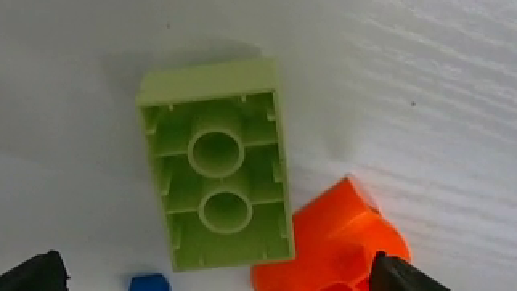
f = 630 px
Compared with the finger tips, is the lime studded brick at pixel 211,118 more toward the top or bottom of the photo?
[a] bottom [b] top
b
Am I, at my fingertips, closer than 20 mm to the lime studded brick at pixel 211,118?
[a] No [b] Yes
a
